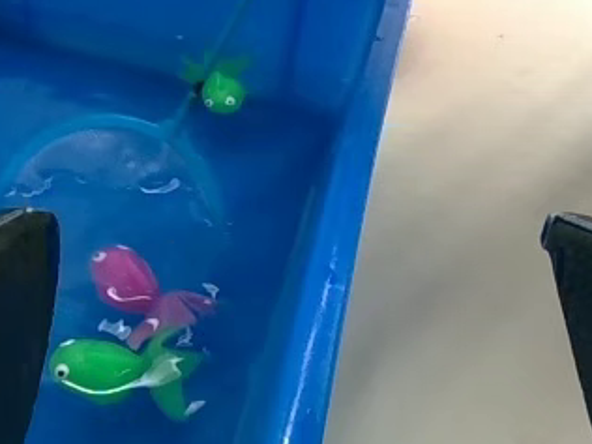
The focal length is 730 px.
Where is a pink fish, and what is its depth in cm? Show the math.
Location: (124, 281)
Endpoints: (124, 245), (174, 329)
Apparent size = √((174 - 124)² + (329 - 245)²) = 98 px
Physical size ≈ 2.9 cm
Depth = focal length · physical size / apparent size = 730 · 2.9 / 98 = 21.6 cm
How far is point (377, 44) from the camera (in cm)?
23.0
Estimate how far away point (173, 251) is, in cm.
24.1
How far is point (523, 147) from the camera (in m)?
0.356
